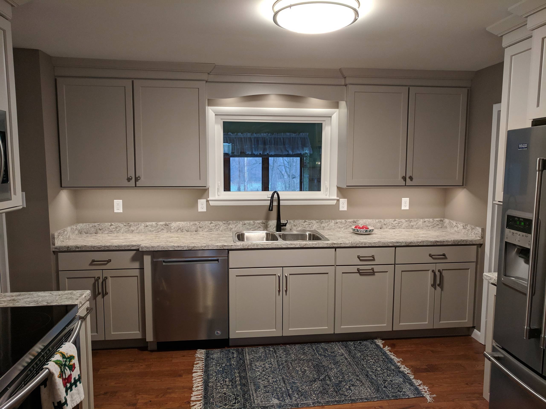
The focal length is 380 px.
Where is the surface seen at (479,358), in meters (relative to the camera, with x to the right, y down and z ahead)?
(1.61, 1.20, 2.93)

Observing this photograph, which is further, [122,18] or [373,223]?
[373,223]

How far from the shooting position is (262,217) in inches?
139

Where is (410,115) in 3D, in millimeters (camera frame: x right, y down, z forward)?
(1205, -781, 3291)

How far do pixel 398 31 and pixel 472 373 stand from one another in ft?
7.90

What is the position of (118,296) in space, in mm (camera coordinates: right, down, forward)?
(-1223, 728, 2975)

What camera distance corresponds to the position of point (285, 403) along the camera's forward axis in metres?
2.34

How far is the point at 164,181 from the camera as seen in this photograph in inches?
123

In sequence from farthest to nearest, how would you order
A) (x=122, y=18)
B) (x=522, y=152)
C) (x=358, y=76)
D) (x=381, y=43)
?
1. (x=358, y=76)
2. (x=381, y=43)
3. (x=122, y=18)
4. (x=522, y=152)

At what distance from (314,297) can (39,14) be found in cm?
263

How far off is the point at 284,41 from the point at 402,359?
2.49 meters

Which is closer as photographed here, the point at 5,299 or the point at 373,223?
the point at 5,299

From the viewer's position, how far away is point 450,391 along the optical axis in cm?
249

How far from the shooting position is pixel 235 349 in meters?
3.03

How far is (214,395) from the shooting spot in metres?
2.42

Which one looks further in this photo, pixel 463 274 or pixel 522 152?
pixel 463 274

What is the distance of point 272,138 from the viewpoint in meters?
3.59

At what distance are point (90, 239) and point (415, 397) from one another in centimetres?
270

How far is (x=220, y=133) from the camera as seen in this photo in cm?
351

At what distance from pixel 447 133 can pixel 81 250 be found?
321cm

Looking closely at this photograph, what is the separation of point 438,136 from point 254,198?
1739 millimetres

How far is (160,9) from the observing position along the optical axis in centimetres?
199

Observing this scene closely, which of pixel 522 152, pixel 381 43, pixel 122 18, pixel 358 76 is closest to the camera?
pixel 522 152
